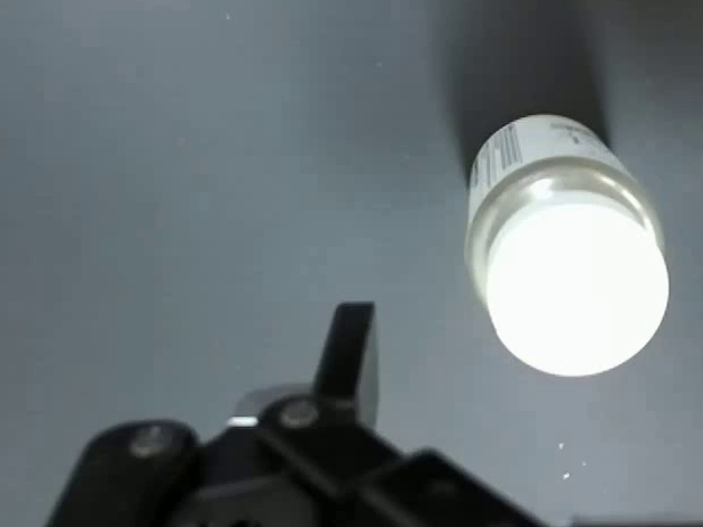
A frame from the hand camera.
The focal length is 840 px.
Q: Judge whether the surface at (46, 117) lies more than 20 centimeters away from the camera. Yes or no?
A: yes
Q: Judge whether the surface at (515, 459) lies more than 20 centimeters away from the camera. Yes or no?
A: yes
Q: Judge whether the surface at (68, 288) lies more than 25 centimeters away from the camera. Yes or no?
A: yes
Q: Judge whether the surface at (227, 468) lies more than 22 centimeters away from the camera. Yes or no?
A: no
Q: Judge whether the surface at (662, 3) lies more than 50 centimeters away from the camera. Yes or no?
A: no
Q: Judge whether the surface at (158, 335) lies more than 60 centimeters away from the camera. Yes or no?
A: no
